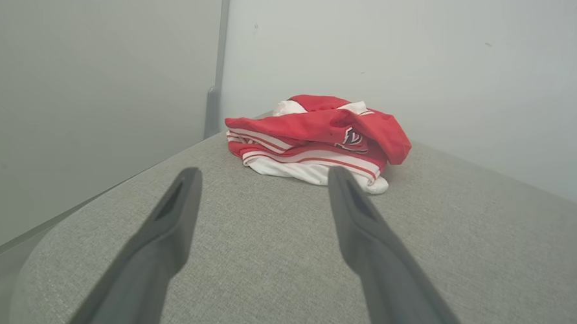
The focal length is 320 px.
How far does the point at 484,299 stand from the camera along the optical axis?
0.876 feet

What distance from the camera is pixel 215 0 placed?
2.586ft

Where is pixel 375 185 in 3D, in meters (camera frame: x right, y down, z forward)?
(0.097, 0.026, 0.363)

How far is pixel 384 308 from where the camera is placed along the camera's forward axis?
0.066 m

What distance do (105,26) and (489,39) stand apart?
72.2 centimetres

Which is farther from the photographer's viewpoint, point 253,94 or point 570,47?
point 253,94

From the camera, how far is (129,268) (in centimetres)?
6.7

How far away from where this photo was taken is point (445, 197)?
0.385 meters

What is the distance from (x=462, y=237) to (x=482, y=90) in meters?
0.421

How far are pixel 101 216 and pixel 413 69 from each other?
2.083 ft

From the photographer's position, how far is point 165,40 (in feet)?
2.320

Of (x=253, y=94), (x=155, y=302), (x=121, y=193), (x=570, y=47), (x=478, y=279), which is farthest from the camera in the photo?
(x=253, y=94)

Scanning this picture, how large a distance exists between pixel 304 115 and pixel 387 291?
0.301m

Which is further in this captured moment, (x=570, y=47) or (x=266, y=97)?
(x=266, y=97)

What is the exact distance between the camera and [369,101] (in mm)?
747

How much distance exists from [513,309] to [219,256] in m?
0.249

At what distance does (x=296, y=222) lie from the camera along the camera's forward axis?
31.5 cm

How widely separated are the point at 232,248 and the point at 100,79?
1.713ft

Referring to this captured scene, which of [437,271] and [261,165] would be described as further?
[261,165]

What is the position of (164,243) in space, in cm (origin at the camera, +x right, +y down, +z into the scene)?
(-3.0, 2.0, 7.6)

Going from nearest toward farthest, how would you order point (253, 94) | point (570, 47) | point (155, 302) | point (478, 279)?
point (155, 302)
point (478, 279)
point (570, 47)
point (253, 94)

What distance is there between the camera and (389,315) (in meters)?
0.064

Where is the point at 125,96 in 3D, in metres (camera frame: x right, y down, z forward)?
(-0.359, -0.144, 0.677)
